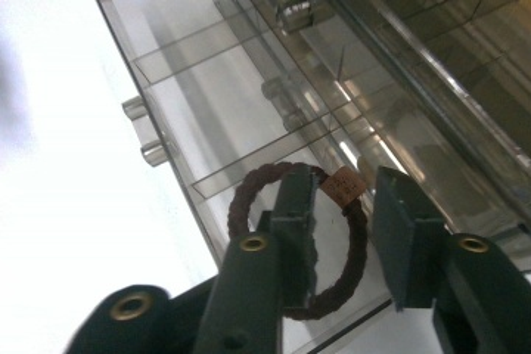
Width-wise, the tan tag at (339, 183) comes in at 0.6 in.
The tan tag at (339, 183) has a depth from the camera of 4.6 in.
